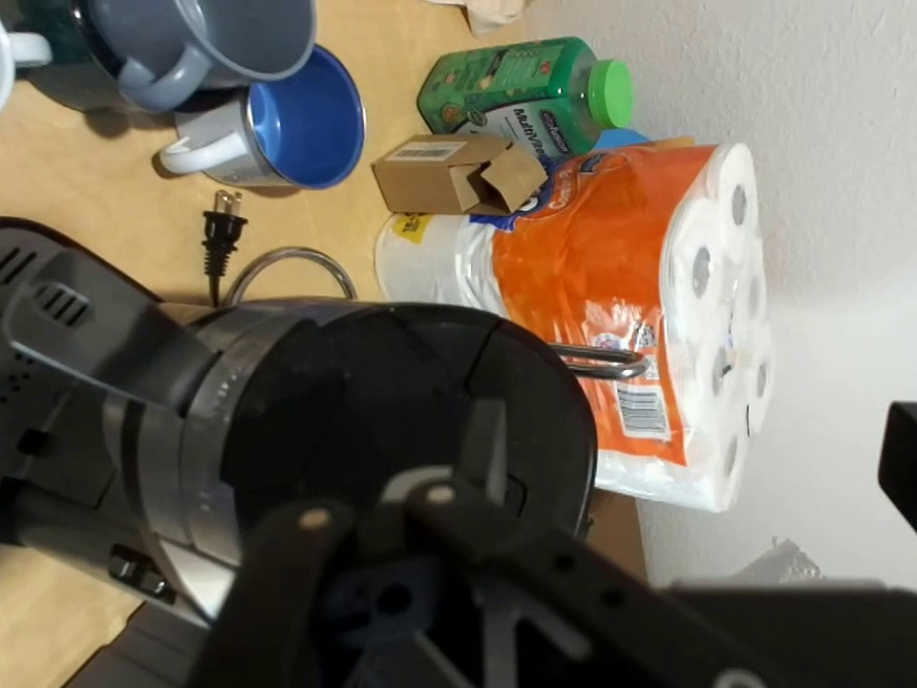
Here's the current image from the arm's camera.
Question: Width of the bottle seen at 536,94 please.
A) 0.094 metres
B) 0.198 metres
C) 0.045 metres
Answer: A) 0.094 metres

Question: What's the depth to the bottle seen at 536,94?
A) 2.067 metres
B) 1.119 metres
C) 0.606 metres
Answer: C) 0.606 metres

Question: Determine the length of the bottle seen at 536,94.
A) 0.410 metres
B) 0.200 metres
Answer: B) 0.200 metres

